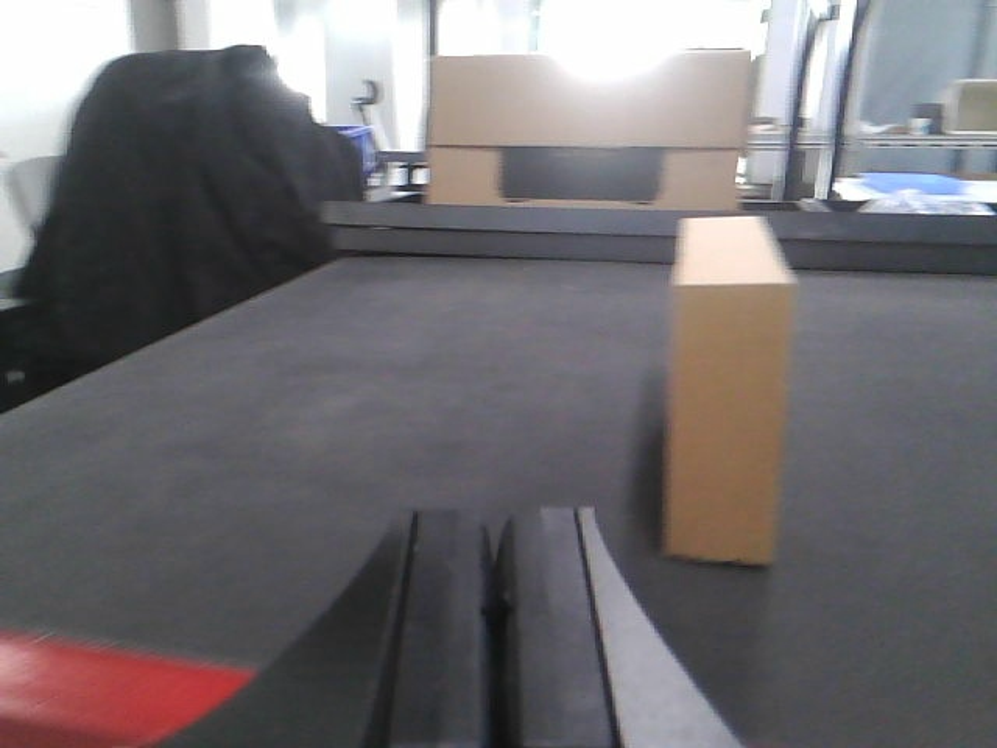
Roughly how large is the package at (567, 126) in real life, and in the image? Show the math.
Real size ≈ 44.5 cm
Edges: (430, 123), (745, 130)
Size in the image = √((745 − 430)² + (130 − 123)²) = 315 px
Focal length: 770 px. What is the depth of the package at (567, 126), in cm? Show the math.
Distance = focal length × real size / size in the image = 770 × 44.5 / 315 = 108.8 cm
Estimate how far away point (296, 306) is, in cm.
92.5
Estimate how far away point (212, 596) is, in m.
0.376
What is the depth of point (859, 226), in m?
1.043
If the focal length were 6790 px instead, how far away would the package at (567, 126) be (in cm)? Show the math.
Distance = focal length × real size / size in the image = 6790 × 44.5 / 315 = 959.2 cm
